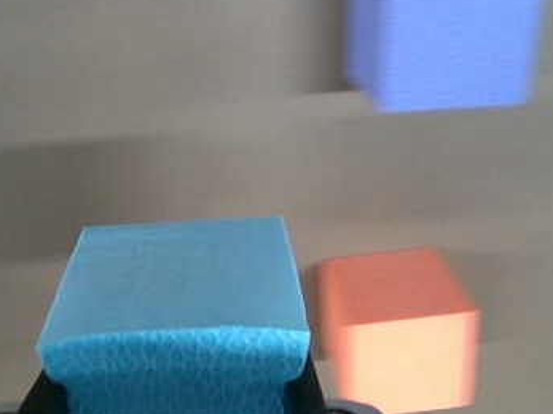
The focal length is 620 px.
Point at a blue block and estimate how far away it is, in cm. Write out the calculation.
Position in the image: (176, 336)
Endpoints: (58, 380), (301, 368)
Size in pixels = sqrt((301 - 58)**2 + (380 - 368)**2) = 243 px
Actual size ~ 5.4 cm
Distance = focal length * actual size / size in pixels = 620 * 5.4 / 243 = 13.8 cm
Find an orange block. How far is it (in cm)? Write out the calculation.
Position in the image: (399, 312)
Endpoints: (392, 252), (410, 411)
Size in pixels = sqrt((410 - 392)**2 + (411 - 252)**2) = 160 px
Actual size ~ 8.3 cm
Distance = focal length * actual size / size in pixels = 620 * 8.3 / 160 = 32.2 cm
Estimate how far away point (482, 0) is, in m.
0.235
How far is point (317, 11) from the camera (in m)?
0.295
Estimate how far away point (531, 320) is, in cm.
37.1
